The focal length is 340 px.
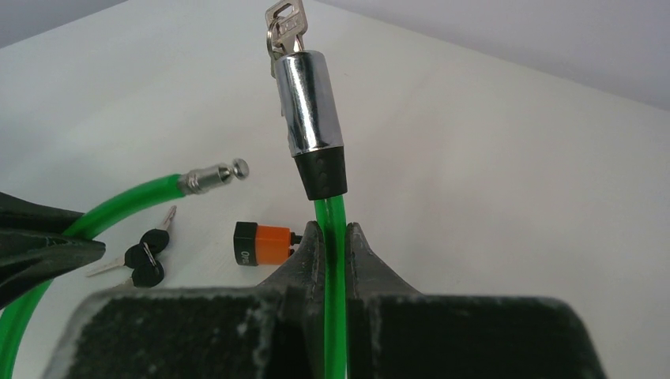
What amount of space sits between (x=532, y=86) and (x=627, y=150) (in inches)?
5.55

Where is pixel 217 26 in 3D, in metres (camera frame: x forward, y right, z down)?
(0.552, -0.197, -0.268)

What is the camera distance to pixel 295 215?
0.320m

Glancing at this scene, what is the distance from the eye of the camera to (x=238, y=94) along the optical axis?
43.7 cm

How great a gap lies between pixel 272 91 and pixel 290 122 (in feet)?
1.125

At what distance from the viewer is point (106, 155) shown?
36.2 centimetres

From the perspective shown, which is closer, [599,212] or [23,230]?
[23,230]

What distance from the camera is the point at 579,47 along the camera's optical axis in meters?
0.463

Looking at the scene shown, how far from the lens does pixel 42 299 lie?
0.863ft

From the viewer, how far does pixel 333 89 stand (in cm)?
45.0

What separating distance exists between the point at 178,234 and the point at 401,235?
20.0 cm

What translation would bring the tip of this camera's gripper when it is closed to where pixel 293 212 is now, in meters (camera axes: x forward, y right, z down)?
(0.173, -0.041, 0.004)

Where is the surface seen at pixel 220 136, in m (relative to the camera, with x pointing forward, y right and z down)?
(0.386, -0.133, -0.060)

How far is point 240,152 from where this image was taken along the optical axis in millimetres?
371

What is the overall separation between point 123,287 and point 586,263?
394 millimetres

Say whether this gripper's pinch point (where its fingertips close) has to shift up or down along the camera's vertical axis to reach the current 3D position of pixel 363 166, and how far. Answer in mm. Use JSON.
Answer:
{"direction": "up", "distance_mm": 42}

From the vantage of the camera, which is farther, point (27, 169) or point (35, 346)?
point (27, 169)

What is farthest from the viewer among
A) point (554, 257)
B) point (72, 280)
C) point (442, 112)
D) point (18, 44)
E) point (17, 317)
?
point (18, 44)

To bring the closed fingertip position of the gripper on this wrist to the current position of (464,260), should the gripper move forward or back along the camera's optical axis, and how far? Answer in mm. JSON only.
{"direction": "forward", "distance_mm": 147}

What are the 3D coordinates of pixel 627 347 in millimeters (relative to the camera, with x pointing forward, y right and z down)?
(254, 218, 119)

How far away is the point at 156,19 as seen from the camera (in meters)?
0.562

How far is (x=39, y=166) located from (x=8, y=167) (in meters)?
0.029

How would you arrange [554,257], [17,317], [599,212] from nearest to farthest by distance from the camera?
1. [17,317]
2. [554,257]
3. [599,212]

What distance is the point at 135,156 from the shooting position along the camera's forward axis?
362 millimetres

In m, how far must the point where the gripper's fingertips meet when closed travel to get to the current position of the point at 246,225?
0.128

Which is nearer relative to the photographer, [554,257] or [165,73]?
[554,257]

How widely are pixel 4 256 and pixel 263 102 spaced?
337 millimetres
